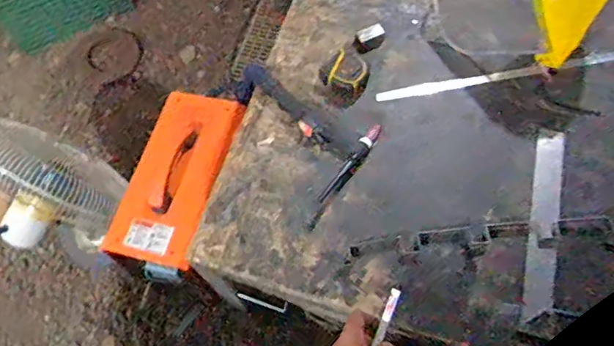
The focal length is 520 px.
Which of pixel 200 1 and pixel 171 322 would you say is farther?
pixel 200 1

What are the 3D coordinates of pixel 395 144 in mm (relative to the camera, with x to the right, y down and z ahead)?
(148, -49, 865)

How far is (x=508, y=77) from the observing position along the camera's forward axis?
90.9 centimetres

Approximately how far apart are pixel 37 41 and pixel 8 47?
0.129m

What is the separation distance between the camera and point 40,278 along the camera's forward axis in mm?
1595

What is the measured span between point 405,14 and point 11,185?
3.058ft

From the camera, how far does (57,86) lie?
6.098ft

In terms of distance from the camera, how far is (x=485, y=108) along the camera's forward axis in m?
0.884

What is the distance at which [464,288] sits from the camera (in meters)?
0.765

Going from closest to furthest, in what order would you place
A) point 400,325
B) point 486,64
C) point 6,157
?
point 400,325
point 486,64
point 6,157

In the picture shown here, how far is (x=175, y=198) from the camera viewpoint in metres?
1.076

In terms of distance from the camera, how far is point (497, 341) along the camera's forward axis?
73.5cm

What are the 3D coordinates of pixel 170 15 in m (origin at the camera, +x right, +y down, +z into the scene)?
(-0.523, -0.604, 1.974)

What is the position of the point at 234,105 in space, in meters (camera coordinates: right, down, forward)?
(-0.169, -0.157, 1.209)

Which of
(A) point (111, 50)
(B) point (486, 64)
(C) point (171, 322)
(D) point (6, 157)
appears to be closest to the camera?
(B) point (486, 64)

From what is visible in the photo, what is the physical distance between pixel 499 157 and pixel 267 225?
0.397 m

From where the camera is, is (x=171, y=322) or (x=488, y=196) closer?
(x=488, y=196)

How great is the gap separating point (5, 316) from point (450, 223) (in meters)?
1.396

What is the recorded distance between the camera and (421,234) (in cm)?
79.5

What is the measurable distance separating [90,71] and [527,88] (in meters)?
1.554

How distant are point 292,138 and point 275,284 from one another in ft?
0.826

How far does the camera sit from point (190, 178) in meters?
1.106

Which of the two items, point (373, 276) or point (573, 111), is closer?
point (373, 276)
